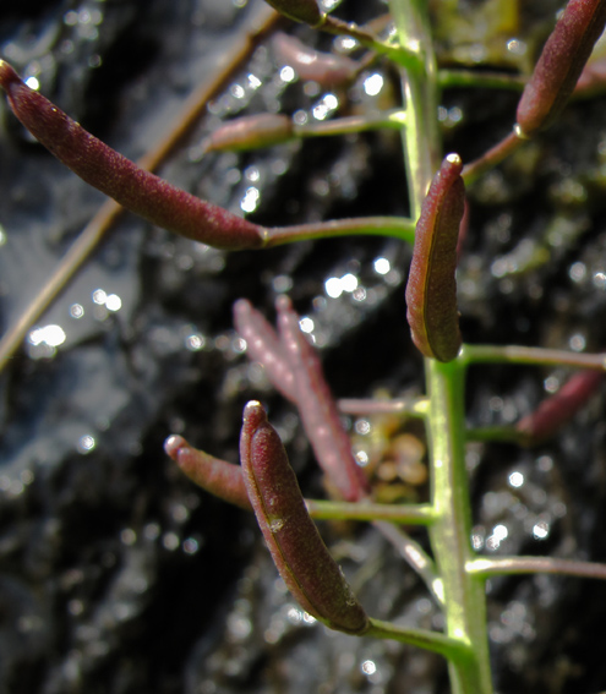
Q: What is the longest measurement of the curved seed pod near (294, 529), in mm? Answer in JSON.
A: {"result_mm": 11}
Q: What distance separates the curved seed pod near (294, 529) from the green stem near (342, 229), in mm? Answer in JSON.
A: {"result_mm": 20}
Q: Looking at the picture, what's the actual width of the curved seed pod near (294, 529), in mm? Answer in JSON.
A: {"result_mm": 2}
Q: Need depth of the green stem near (342, 229) from the camera. Use mm. Answer in JSON.
A: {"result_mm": 60}
